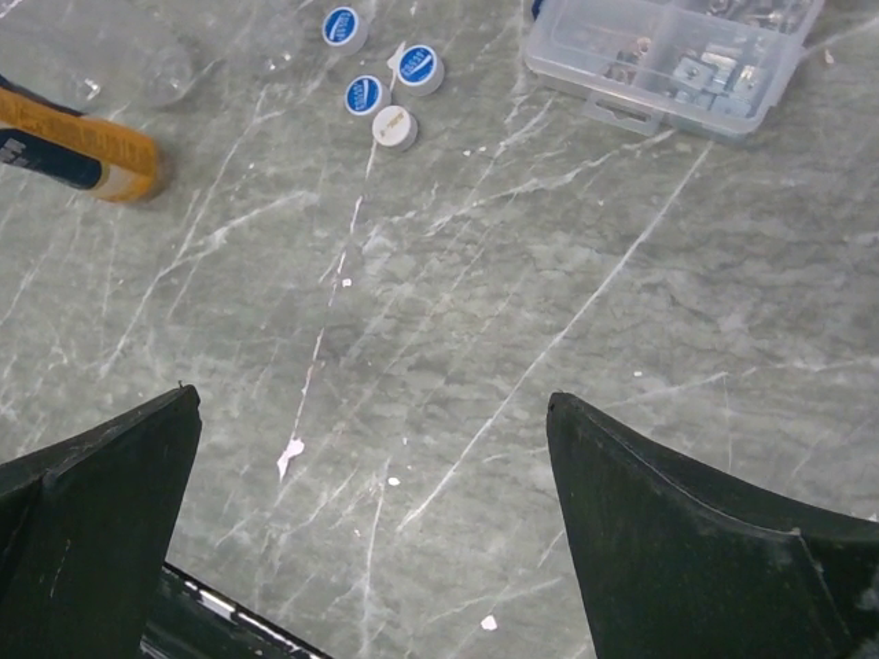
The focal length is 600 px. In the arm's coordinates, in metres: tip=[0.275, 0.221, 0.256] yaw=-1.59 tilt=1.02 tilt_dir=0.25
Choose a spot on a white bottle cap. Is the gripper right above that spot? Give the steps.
White bottle cap: pixel (396, 124)
Where the gripper would land: (544, 390)
Error right in the image ≈ -0.092 m
Error up in the image ≈ 0.182 m
Image right, in the arm's axes = (cos(yaw), sin(yaw)) = (cos(-1.59), sin(-1.59)) = (-0.019, -1.000)
Image up, in the arm's axes = (-sin(yaw), cos(yaw)) = (1.000, -0.019)
Move = error right × image right + error up × image up = -0.092 × (-0.019, -1.000) + 0.182 × (1.000, -0.019) = (0.184, 0.089) m
New position = tip + move = (0.275, 0.221) + (0.184, 0.089) = (0.459, 0.310) m
Length of the move = √(0.184² + 0.089²) = 0.204 m
Lined up (within 0.02 m)? 0.204 ≥ 0.02, so no
